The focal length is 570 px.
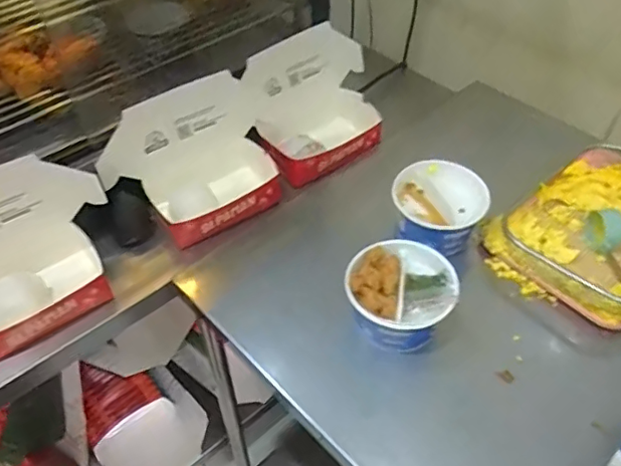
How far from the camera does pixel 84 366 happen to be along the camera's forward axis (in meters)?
1.177

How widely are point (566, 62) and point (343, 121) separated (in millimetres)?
503

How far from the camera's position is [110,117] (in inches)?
33.65

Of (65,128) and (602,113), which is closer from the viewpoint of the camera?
(65,128)

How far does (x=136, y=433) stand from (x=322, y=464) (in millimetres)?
401

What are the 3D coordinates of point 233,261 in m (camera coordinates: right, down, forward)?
(-0.104, 0.039, 0.768)

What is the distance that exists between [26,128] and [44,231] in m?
0.155

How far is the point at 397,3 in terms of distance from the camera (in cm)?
131.1

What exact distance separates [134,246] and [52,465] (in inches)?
22.93

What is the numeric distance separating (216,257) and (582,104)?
0.828 m

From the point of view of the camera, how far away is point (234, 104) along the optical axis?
0.851 meters

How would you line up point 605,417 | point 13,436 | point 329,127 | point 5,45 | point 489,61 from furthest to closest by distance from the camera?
point 489,61 → point 13,436 → point 329,127 → point 5,45 → point 605,417

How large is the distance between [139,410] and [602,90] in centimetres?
115.5

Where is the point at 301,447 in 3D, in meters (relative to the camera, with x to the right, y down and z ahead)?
(-0.018, 0.463, 1.222)

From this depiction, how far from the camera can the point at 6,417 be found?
1082 mm

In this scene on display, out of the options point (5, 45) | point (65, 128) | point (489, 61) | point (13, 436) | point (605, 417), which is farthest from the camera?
point (489, 61)

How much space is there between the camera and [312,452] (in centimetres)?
121.9

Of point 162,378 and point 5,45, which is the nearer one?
point 5,45

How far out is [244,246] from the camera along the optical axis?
78.0 centimetres

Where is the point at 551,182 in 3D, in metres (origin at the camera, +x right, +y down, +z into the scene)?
(0.342, -0.072, 0.804)

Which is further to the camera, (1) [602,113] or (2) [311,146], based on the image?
(1) [602,113]

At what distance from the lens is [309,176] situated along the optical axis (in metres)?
0.875

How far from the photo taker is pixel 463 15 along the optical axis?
1.209m
